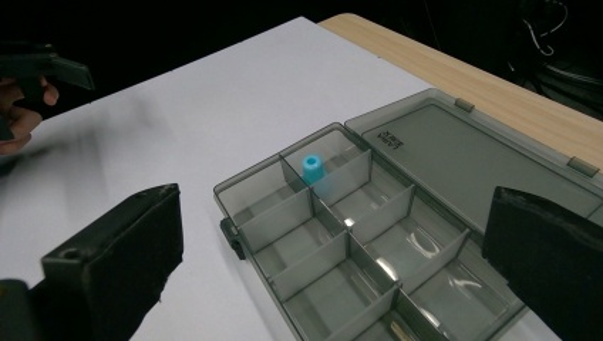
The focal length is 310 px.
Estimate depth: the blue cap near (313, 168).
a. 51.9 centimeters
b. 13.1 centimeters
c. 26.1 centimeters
c.
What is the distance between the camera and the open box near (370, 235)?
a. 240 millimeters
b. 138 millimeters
a.
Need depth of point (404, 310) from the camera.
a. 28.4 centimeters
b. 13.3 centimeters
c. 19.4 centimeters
c.
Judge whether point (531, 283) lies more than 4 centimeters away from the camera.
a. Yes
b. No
a.
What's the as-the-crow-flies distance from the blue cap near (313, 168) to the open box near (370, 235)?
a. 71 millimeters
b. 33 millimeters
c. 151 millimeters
a.
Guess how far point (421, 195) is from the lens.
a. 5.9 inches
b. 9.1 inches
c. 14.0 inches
b.
